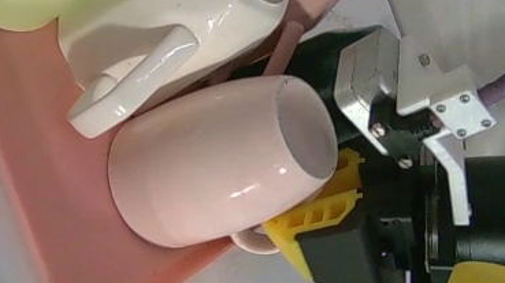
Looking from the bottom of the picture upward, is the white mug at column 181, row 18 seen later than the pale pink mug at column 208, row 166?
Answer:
Yes.
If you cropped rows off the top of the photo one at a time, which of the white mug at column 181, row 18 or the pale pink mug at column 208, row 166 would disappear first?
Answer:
The white mug.
